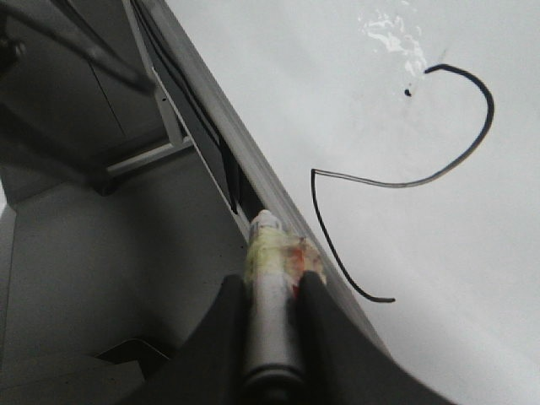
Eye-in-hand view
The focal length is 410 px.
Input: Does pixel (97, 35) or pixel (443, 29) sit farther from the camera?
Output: Pixel (443, 29)
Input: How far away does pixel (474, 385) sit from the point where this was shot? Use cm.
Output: 19.8 cm
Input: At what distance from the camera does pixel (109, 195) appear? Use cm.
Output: 130.8 cm
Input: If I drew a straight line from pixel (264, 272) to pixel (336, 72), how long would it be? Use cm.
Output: 16.9 cm
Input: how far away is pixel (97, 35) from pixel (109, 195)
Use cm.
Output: 125.2 cm
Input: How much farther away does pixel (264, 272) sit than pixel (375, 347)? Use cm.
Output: 4.3 cm
